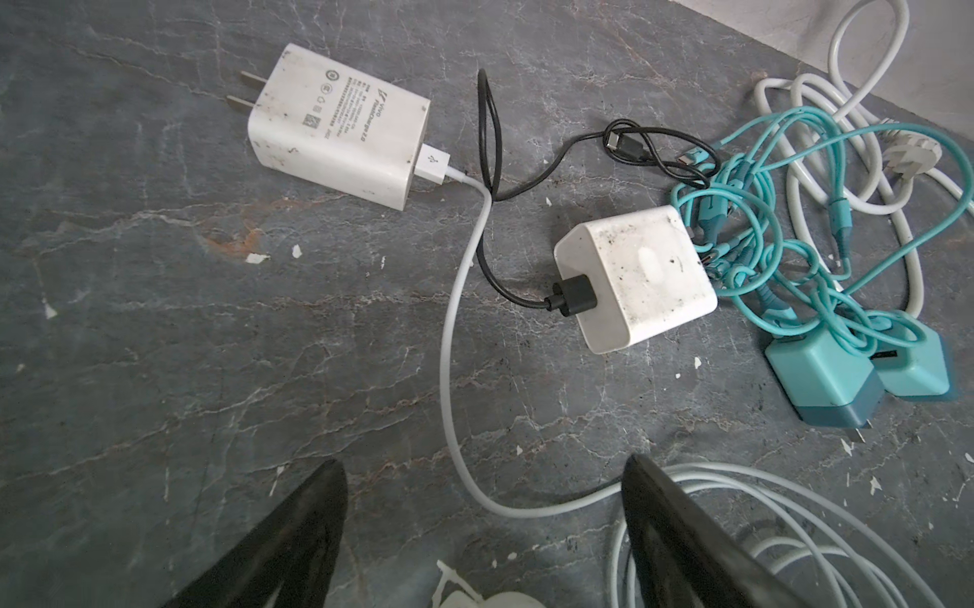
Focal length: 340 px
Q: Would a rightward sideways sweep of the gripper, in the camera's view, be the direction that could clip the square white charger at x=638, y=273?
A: Yes.
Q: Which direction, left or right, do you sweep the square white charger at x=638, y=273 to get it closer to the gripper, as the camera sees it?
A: Left.
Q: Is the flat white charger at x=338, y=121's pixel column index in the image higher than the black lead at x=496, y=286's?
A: No.
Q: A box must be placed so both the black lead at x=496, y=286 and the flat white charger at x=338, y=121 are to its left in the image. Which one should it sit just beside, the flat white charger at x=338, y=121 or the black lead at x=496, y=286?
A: The black lead.
